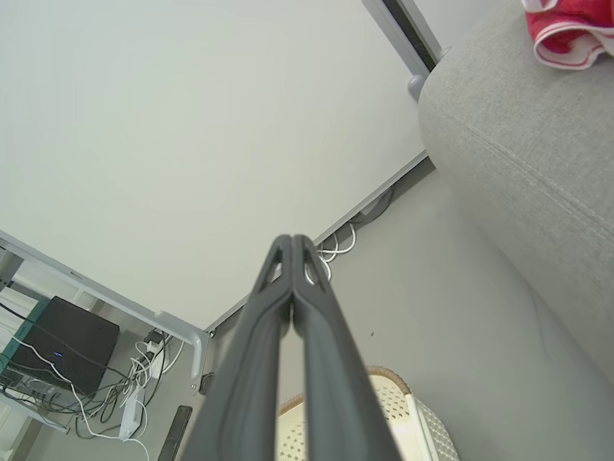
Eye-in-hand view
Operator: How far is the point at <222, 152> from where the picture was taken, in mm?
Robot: Approximately 696 mm.
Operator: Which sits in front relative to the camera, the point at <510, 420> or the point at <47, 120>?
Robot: The point at <510, 420>.
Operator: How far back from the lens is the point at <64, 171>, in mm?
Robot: Approximately 671 mm.
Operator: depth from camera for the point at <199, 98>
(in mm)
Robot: Approximately 629 mm.
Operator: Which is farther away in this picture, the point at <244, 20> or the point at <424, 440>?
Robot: The point at <244, 20>.
